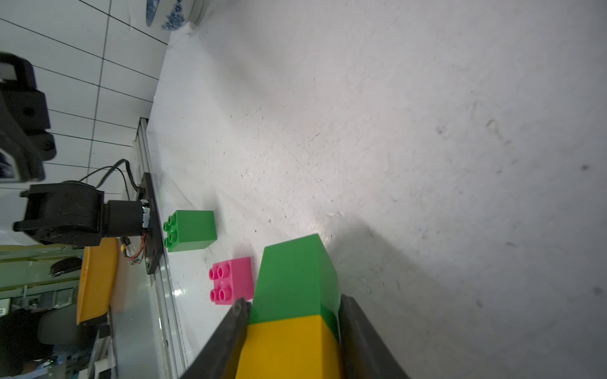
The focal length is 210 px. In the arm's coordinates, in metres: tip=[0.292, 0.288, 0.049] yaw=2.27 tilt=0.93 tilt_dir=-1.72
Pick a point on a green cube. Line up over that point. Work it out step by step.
Green cube: pixel (295, 276)
Where the gripper would land: (297, 310)
Offset right in the image ≈ 0.002 m
Offset up in the image ≈ 0.014 m
Image right, in the arm's axes = (cos(yaw), sin(yaw)) = (cos(2.27), sin(2.27)) = (-0.644, 0.765)
Image up, in the arm's axes = (-sin(yaw), cos(yaw)) = (-0.765, -0.644)
Move = offset right × image right + offset up × image up = 0.002 × (-0.644, 0.765) + 0.014 × (-0.765, -0.644) = (-0.012, -0.007) m
New position = tip + move = (0.292, 0.288) + (-0.012, -0.007) = (0.280, 0.281) m
Length of the move = √((-0.012)² + (-0.007)²) = 0.014 m
Lined up to begin with (within 0.02 m)? 0.014 < 0.02, so yes
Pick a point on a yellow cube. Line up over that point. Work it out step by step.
Yellow cube: pixel (289, 347)
Where the gripper would land: (297, 310)
Offset right in the image ≈ 0.012 m (as if seen from straight overhead; perspective puts the point's pixel left of the landing spot)
Offset up in the image ≈ -0.004 m
Image right, in the arm's axes = (cos(yaw), sin(yaw)) = (cos(2.27), sin(2.27)) = (-0.644, 0.765)
Image up, in the arm's axes = (-sin(yaw), cos(yaw)) = (-0.765, -0.644)
Move = offset right × image right + offset up × image up = 0.012 × (-0.644, 0.765) + (-0.004) × (-0.765, -0.644) = (-0.005, 0.012) m
New position = tip + move = (0.292, 0.288) + (-0.005, 0.012) = (0.287, 0.300) m
Length of the move = √((-0.005)² + 0.012²) = 0.013 m
Lined up to begin with (within 0.02 m)? 0.013 < 0.02, so yes
